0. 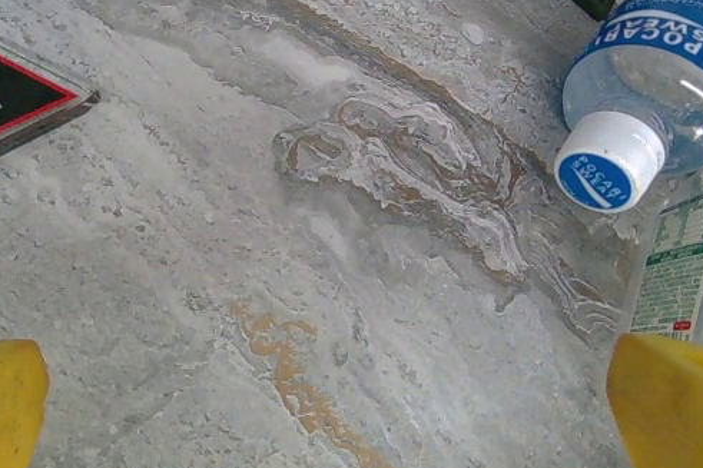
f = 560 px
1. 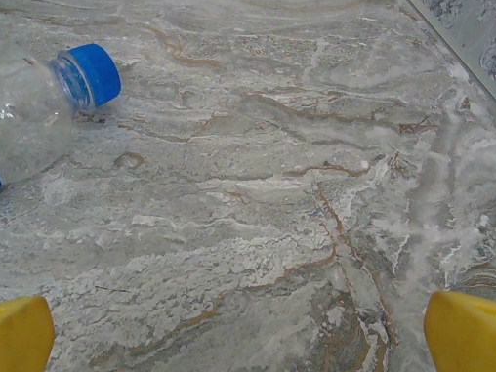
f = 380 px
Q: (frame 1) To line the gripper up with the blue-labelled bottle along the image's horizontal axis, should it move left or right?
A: left
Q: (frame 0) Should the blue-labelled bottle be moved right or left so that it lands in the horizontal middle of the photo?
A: left
